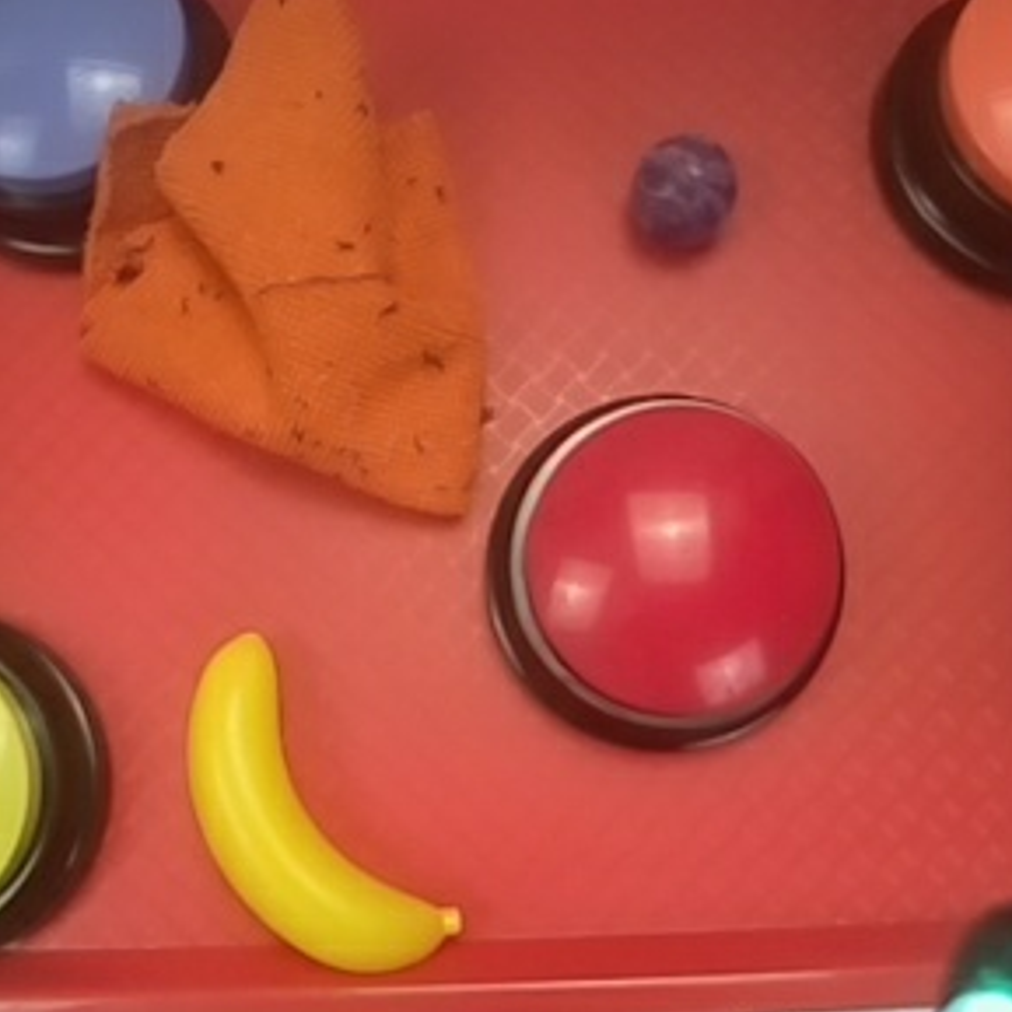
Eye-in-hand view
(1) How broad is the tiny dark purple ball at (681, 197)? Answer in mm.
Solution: 24 mm.
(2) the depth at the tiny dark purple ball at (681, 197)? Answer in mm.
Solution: 278 mm.
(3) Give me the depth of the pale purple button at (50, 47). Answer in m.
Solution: 0.275 m.
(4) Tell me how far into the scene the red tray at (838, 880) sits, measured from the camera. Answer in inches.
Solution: 11.3 in.
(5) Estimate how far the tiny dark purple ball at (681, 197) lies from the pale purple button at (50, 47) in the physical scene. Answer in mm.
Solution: 159 mm.
